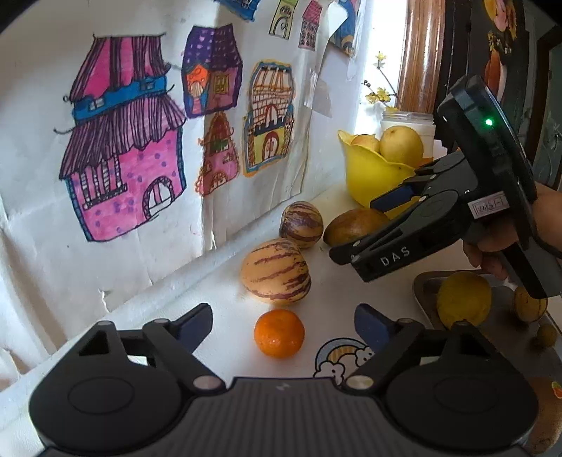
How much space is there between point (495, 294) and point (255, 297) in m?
0.287

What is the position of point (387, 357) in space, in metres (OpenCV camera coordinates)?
(0.032, 0.034, 0.070)

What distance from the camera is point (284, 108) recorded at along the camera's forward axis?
9.06 inches

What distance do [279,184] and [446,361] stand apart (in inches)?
9.64

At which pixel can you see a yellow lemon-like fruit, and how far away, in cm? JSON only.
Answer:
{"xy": [464, 299], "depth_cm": 17.0}

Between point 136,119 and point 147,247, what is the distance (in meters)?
0.077

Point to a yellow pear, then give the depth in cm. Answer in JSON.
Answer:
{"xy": [401, 146], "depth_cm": 26.6}

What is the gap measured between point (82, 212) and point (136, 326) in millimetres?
96

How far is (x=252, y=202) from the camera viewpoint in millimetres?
239

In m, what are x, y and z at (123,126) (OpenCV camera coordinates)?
(-0.083, -0.062, 0.107)

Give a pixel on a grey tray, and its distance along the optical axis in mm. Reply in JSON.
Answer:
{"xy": [427, 285], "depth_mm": 234}

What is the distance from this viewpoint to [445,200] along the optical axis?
5.53 inches

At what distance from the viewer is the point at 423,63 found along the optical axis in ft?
1.108

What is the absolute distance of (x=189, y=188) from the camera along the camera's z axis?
0.161m

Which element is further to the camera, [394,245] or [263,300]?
[263,300]

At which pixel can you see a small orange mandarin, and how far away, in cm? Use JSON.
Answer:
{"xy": [279, 333], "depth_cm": 15.8}

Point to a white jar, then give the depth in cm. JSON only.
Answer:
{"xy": [409, 121], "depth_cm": 29.0}

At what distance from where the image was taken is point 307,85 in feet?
0.804

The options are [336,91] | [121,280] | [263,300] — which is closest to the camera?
[121,280]

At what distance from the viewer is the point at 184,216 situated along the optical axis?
0.548 feet

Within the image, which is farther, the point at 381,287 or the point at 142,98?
the point at 381,287

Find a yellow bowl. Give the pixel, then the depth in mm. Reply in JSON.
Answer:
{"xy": [372, 176], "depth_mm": 323}

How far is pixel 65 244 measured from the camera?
9.8cm
